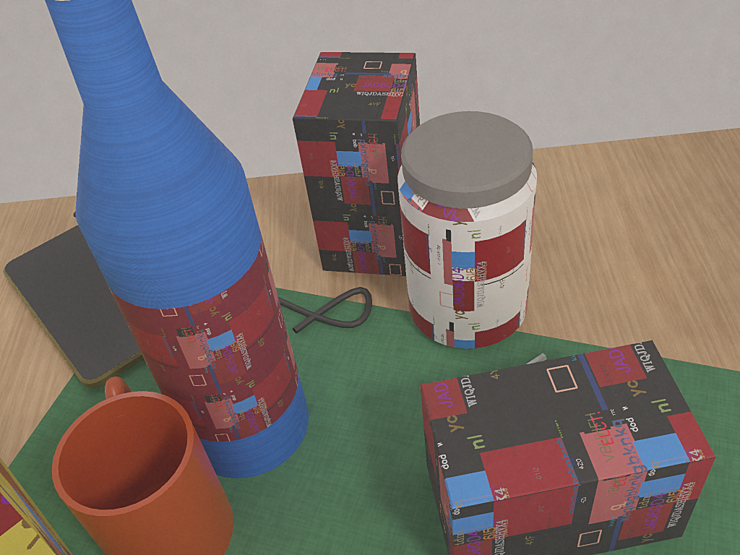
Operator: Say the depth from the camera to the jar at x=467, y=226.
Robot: The jar at x=467, y=226 sits about 421 millimetres away.
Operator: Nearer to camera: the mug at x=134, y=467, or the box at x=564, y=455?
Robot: The box, it seems.
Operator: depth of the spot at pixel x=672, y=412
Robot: 365 millimetres from the camera.
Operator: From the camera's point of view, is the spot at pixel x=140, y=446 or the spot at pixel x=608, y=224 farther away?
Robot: The spot at pixel x=608, y=224, I'd say.
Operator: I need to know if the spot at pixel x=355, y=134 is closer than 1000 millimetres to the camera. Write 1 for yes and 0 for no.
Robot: 1
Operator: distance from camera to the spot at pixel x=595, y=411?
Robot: 370 millimetres or so.
